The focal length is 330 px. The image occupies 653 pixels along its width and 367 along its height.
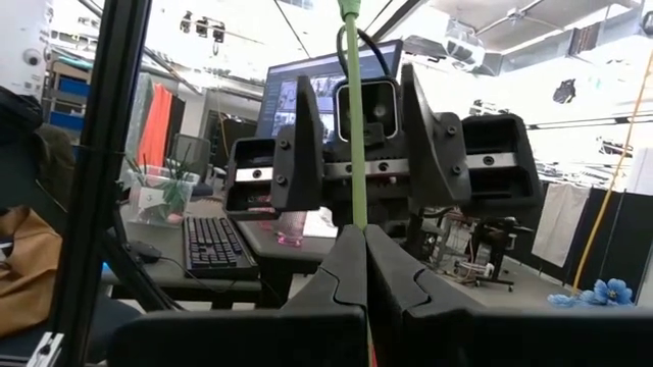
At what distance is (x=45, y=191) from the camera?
3.593 ft

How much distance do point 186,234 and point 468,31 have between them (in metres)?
4.80

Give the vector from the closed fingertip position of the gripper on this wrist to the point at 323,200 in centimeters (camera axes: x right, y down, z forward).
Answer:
(-1.4, -0.9, 8.4)

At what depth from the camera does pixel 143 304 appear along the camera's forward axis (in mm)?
397

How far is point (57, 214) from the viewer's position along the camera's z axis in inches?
44.56

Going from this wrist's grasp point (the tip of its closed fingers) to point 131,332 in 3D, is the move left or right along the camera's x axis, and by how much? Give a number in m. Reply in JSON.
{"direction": "left", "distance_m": 0.031}

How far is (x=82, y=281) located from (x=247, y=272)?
38.5 centimetres

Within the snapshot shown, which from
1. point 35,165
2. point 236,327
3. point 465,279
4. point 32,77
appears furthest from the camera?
point 465,279

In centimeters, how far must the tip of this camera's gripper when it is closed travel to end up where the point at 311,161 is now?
6.6

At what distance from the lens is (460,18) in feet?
14.44

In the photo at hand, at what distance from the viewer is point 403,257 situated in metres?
0.08

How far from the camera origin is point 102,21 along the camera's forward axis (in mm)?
356

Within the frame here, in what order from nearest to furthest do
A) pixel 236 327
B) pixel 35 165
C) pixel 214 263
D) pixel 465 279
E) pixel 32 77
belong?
pixel 236 327
pixel 214 263
pixel 35 165
pixel 32 77
pixel 465 279

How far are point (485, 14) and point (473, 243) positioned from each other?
9.987 feet

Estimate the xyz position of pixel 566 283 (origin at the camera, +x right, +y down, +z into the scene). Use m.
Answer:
(3.547, 1.494, 4.889)

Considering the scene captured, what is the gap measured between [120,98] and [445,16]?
4.96 metres

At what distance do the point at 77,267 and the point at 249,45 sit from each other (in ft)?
16.53

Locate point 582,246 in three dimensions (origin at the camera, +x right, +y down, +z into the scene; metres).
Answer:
(3.684, 0.905, 4.768)

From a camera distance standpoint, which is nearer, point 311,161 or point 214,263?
point 311,161

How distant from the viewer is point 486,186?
0.18m

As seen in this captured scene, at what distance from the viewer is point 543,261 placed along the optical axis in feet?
16.48

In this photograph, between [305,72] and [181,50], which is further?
[181,50]

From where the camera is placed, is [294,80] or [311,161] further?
[294,80]

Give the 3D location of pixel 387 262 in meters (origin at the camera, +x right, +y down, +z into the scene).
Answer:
(0.013, 0.018, 0.077)

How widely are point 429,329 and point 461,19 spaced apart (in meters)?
5.22

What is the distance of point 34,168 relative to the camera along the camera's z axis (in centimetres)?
106.8

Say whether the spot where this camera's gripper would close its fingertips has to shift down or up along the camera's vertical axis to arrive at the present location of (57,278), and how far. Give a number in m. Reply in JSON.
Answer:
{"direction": "down", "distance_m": 0.089}
